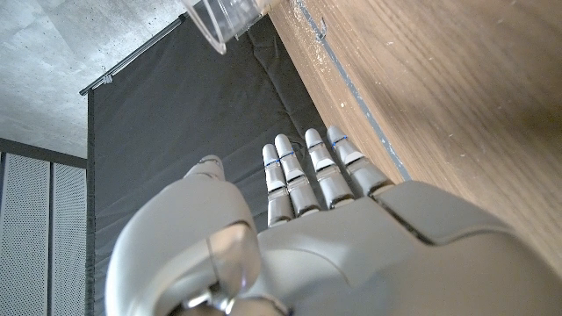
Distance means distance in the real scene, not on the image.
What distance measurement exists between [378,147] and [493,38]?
184 mm

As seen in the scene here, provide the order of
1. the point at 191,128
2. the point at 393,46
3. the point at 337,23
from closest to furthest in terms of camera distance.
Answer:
the point at 393,46 → the point at 337,23 → the point at 191,128

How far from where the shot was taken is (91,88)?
0.94 meters

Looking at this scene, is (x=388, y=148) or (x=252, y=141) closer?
(x=388, y=148)

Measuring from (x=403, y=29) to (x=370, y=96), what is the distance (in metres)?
0.09

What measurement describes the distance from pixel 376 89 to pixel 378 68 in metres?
0.03

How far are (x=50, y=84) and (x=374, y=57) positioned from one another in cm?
146.9

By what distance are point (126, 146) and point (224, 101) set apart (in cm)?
42.0

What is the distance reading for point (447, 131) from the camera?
0.472 ft

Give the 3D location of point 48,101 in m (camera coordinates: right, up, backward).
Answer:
(-1.202, 0.299, -1.030)

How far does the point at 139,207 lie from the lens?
25.26 inches

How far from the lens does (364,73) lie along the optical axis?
224 millimetres

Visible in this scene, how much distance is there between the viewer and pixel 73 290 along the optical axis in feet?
3.42

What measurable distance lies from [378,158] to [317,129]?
0.924 feet

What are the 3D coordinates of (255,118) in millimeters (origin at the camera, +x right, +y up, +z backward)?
(-69, 129, -620)

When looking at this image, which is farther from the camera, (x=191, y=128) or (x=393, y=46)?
(x=191, y=128)

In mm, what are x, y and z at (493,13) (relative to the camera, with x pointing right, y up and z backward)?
(100, 64, -90)

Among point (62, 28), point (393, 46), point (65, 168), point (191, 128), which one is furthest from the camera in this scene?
point (65, 168)

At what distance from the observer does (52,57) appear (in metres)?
0.88

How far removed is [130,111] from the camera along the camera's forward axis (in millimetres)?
800

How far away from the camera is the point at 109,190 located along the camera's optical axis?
70.3cm

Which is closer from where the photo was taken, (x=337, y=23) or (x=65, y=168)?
(x=337, y=23)

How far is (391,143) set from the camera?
233mm
